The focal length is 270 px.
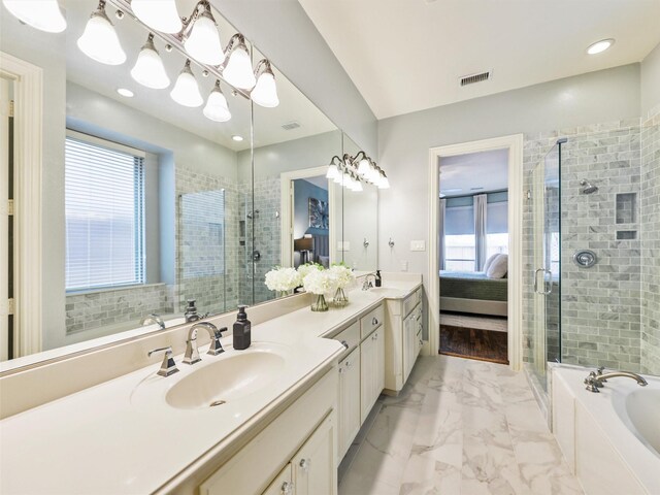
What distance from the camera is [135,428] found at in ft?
1.91

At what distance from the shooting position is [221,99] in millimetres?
1264

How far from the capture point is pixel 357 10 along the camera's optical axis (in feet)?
5.90

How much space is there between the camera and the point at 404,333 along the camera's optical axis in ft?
7.08

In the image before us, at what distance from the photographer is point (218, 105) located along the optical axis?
1256mm

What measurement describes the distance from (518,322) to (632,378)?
129cm

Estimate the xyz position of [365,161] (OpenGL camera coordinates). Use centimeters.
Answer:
(35, 85, -264)

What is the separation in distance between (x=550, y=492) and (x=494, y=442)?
0.33 metres

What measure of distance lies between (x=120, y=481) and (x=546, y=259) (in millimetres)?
2835

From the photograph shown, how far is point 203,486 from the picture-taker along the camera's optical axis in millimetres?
534

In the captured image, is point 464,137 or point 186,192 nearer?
point 186,192

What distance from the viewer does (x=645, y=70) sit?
7.22 ft

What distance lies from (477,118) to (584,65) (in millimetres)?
835

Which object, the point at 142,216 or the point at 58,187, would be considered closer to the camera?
the point at 58,187

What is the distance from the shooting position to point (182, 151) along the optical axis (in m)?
1.13

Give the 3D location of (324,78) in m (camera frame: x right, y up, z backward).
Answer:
(-0.04, 1.31, -2.08)

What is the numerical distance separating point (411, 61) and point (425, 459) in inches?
114

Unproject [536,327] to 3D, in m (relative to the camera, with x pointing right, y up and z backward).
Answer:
(1.85, -0.72, -2.40)

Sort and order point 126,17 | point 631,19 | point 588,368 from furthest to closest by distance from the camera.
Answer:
1. point 631,19
2. point 588,368
3. point 126,17

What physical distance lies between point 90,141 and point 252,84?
2.37 ft

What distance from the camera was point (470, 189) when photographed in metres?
6.48

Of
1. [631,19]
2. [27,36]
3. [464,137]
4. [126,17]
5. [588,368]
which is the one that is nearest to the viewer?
[27,36]
